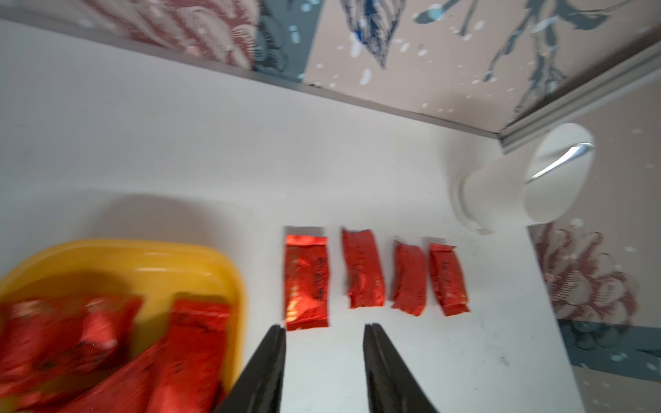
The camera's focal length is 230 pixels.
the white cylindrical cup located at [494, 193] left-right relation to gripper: right
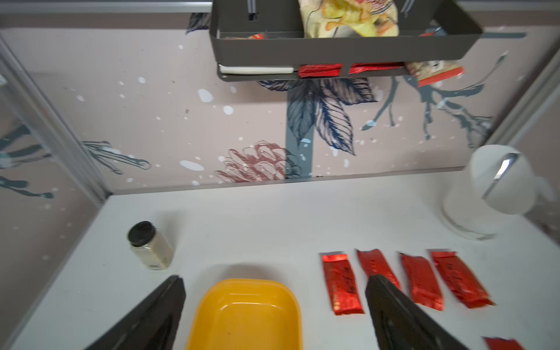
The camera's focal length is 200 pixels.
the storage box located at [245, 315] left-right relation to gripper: left
